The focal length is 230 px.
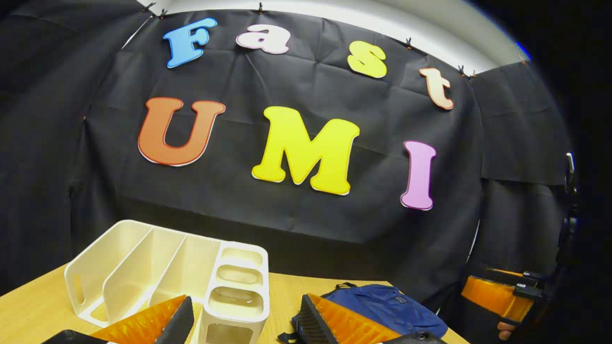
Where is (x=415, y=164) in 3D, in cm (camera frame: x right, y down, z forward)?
(44.1, -4.9, 82.7)

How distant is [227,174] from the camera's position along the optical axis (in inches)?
27.20

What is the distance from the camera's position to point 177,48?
699 millimetres

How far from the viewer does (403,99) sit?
0.868m

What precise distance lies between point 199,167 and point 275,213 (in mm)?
304

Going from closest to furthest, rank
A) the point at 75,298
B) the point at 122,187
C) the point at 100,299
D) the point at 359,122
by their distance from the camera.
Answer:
the point at 75,298 < the point at 100,299 < the point at 122,187 < the point at 359,122

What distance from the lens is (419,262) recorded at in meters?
0.767

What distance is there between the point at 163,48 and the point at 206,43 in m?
0.190

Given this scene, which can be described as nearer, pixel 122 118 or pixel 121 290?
pixel 121 290

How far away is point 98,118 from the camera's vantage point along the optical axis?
0.553 metres

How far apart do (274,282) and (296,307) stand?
160 millimetres

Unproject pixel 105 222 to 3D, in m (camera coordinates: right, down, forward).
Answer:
(-0.720, 0.181, 0.558)

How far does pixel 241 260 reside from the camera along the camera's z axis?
37.2cm

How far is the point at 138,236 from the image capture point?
1.182 feet

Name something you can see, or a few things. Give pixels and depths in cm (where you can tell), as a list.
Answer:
- schoolbag (388, 304): 45.3 cm
- cream bookshelf (157, 272)

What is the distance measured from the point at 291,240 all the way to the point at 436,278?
656 mm

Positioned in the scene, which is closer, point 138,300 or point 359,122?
point 138,300

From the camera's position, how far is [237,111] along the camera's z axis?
0.736 m
